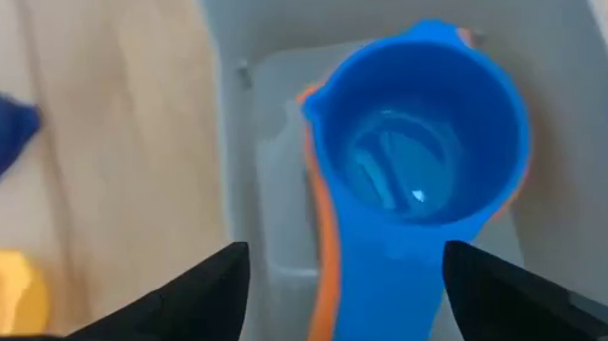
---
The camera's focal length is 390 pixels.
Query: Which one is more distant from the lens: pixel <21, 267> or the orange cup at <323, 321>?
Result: Pixel <21, 267>
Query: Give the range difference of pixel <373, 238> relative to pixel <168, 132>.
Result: -7.9 cm
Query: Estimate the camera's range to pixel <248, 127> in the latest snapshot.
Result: 21.1 cm
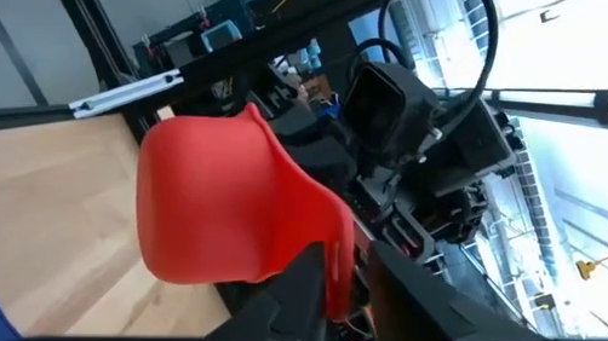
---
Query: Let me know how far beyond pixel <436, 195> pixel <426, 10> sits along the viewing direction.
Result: 402.6 cm
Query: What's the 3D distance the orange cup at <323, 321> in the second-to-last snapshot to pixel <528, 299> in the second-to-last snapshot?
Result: 7.9 cm
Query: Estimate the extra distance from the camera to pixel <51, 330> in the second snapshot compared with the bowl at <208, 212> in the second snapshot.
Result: 18.0 cm
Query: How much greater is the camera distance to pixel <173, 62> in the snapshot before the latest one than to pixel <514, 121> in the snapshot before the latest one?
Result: 8.5 cm
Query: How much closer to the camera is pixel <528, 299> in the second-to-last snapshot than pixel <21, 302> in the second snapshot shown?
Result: 23.6 cm
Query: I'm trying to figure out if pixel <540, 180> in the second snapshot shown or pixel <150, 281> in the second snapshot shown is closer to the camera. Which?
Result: Pixel <150, 281> in the second snapshot shown
